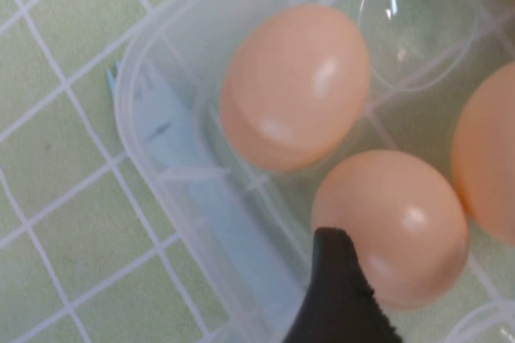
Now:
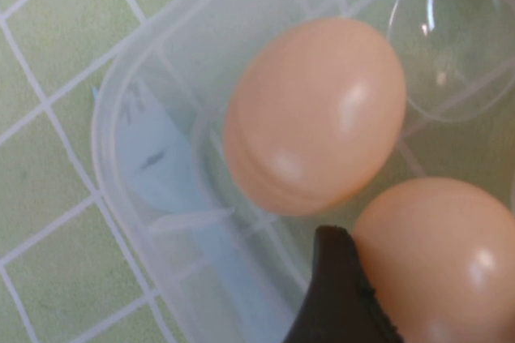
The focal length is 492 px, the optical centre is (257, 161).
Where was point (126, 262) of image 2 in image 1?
[138, 219]
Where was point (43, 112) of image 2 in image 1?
[63, 91]
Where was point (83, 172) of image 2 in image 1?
[100, 143]
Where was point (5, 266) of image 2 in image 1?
[32, 226]
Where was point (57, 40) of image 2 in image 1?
[75, 28]
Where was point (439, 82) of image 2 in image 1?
[401, 58]
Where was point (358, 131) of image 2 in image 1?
[328, 98]
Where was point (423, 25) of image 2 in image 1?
[387, 10]
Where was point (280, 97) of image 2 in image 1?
[265, 71]
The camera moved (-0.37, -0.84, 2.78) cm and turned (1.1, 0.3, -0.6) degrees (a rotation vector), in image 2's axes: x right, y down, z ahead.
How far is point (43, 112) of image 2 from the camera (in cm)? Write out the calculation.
Same point in image 1: (63, 91)
Lens distortion: small
Corrected for the turn = (63, 91) rotated by (-1.1, -0.3, 0.6) degrees = (61, 98)
Disparity in x = 61 − 43 = 18 px
Pixels from centre = 61 − 257 = -196 px
Depth = (focal length × move right − pixels from centre × move ahead) ÷ disparity = (492 × (-0.37) − (-196) × 2.78) ÷ 18 = (-182.04 − (-544.88)) ÷ 18 = 362.84 ÷ 18 = 20.2 cm
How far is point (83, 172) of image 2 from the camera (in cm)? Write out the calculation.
Same point in image 1: (100, 143)
Lens distortion: small
Corrected for the turn = (100, 143) rotated by (-1.1, -0.3, 0.6) degrees = (97, 151)
Disparity in y = 151 − 172 = -21 px
Pixels from centre = 151 − 161 = -10 px
Depth = (focal length × move down − pixels from centre × move ahead) ÷ disparity = (492 × (-0.84) − (-10) × 2.78) ÷ (-21) = (-413.28 − (-27.8)) ÷ (-21) = -385.48 ÷ (-21) = 18.4 cm
